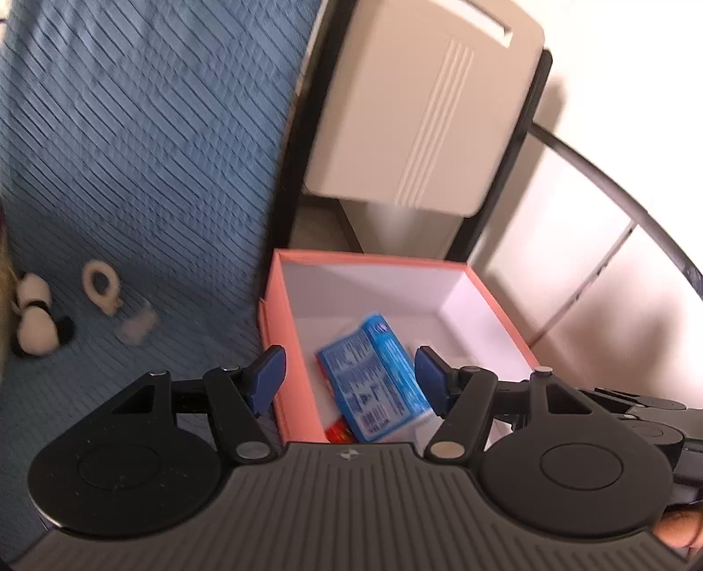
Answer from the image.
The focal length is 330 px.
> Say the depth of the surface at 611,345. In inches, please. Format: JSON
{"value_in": 15.0}
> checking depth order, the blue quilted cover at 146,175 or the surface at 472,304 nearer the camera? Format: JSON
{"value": "blue quilted cover at 146,175"}
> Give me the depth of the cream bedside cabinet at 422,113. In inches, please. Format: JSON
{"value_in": 14.0}
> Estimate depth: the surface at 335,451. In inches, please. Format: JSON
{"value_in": 2.4}
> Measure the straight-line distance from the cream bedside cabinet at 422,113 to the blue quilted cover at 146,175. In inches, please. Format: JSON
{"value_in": 12.8}
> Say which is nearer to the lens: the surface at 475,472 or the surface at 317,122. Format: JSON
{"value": "surface at 475,472"}
